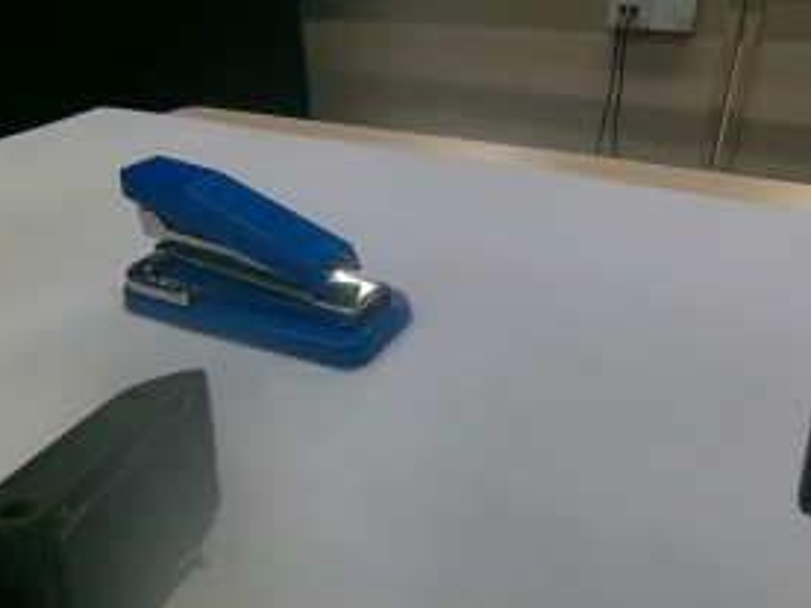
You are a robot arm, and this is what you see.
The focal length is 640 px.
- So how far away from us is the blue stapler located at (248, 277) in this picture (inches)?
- 10.7 in.
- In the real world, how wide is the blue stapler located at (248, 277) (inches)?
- 2.3 in.
